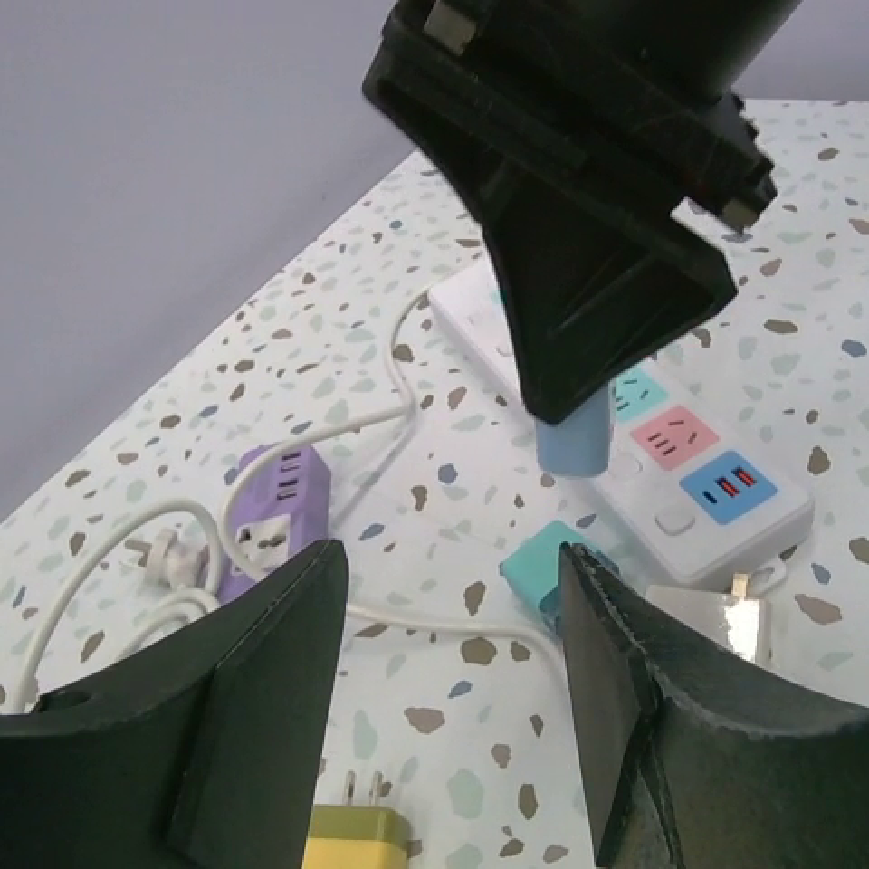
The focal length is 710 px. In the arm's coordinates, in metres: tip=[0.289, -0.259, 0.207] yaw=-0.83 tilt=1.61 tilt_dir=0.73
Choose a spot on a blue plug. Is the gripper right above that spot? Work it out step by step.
Blue plug: pixel (572, 444)
Going straight down, the gripper lands at: (601, 823)
Gap right in the image ≈ 0.020 m (as if seen from straight overhead; perspective puts the point's pixel left of the landing spot)
Gap up in the image ≈ 0.087 m
Image right, in the arm's axes = (cos(yaw), sin(yaw)) = (cos(-0.83), sin(-0.83)) = (0.675, -0.738)
Image up, in the arm's axes = (-sin(yaw), cos(yaw)) = (0.738, 0.675)
Move = gap right · image right + gap up · image up = 0.020 · (0.675, -0.738) + 0.087 · (0.738, 0.675) = (0.078, 0.044) m
Target = tip + move = (0.289, -0.259) + (0.078, 0.044) = (0.367, -0.215) m
Length of the move = √(0.078² + 0.044²) = 0.090 m
Lined up (within 0.02 m)? 0.090 ≥ 0.02, so no
